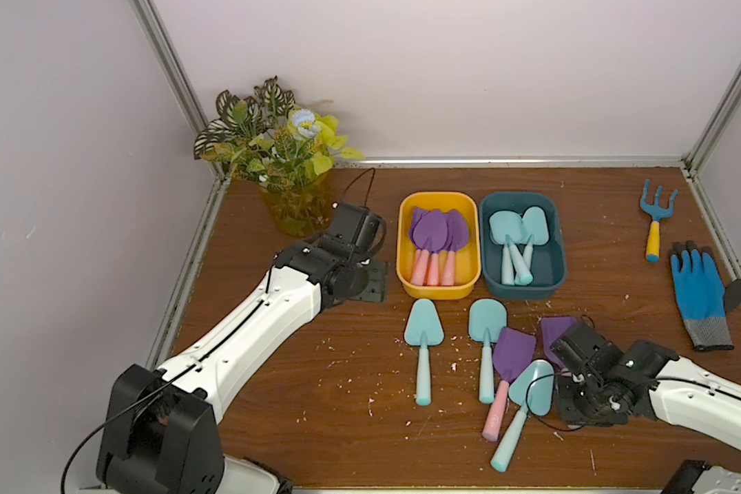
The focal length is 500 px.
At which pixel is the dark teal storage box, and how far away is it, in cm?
(550, 266), 102.7 cm
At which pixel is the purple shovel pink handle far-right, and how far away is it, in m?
(455, 227), 1.090 m
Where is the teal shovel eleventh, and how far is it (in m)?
(534, 219), 1.089 m
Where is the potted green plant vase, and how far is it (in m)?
(291, 153), 0.990 m
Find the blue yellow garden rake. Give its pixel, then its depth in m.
(656, 211), 1.127 m
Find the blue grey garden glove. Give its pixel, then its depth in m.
(706, 300), 0.979 m
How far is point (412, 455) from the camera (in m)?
0.818
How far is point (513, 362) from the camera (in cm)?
89.7
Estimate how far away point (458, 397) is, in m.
0.871
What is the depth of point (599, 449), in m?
0.817
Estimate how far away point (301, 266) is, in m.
0.587
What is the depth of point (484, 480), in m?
0.790
